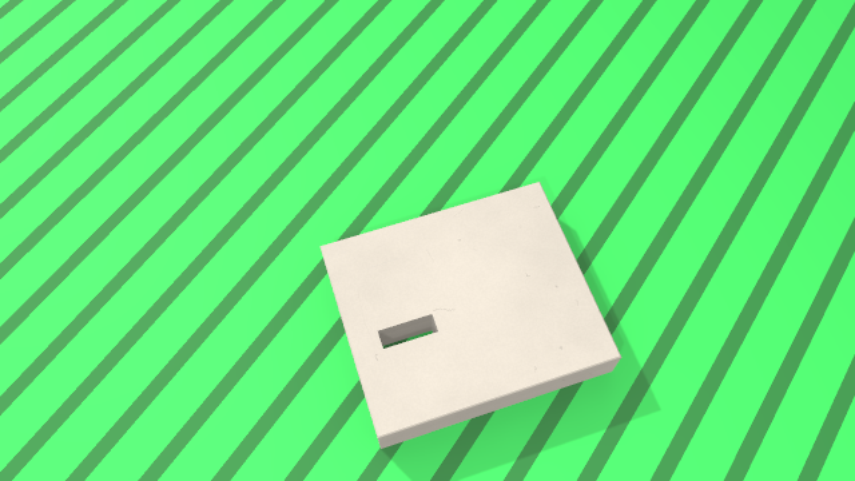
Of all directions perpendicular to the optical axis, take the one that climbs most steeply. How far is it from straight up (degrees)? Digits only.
63

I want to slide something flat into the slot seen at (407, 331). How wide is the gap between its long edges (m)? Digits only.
0.007

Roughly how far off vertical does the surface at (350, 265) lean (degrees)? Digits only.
90

